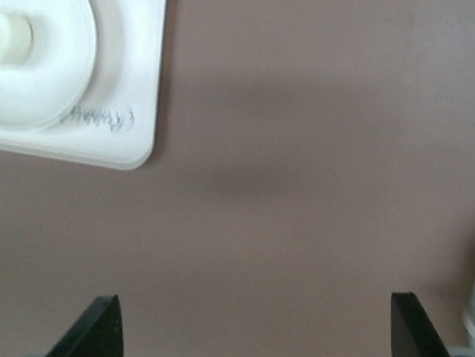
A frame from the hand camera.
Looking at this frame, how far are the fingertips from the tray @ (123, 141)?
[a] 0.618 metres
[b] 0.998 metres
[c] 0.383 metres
[c] 0.383 metres
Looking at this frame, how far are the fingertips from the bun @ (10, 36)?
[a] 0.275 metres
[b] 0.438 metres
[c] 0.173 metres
[b] 0.438 metres
